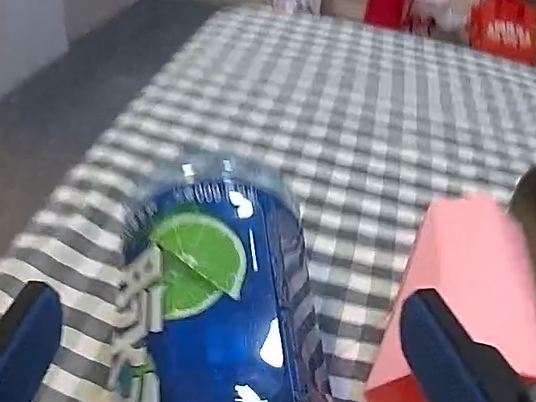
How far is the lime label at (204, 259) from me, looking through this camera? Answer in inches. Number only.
6
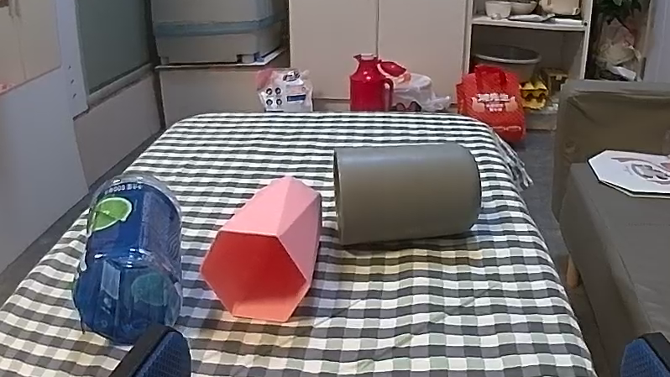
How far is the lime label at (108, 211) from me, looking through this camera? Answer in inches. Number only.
11
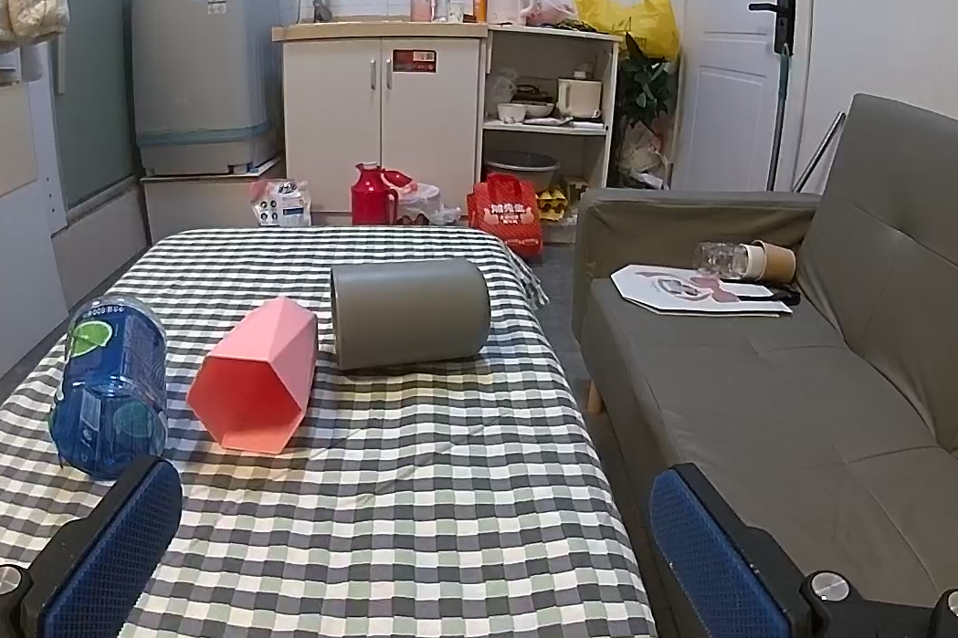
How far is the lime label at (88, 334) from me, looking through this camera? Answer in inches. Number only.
12
